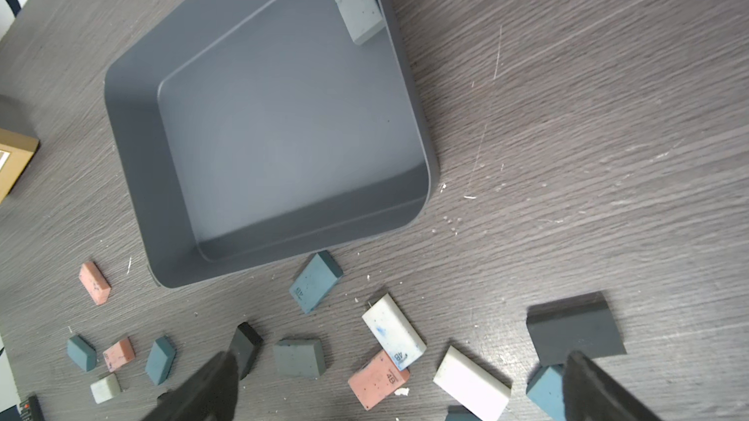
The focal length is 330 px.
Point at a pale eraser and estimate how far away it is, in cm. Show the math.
Position in the image: (463, 379)
Endpoints: (459, 402), (484, 369)
Size in pixels = sqrt((484 - 459)**2 + (402 - 369)**2) = 41 px
True size ~ 2.7 cm
Depth = focal length * true size / size in pixels = 330 * 2.7 / 41 = 21.7 cm
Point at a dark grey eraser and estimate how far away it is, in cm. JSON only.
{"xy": [572, 324], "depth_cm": 18.7}
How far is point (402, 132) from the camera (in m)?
0.223
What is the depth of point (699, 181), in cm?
16.3
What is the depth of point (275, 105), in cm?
26.8
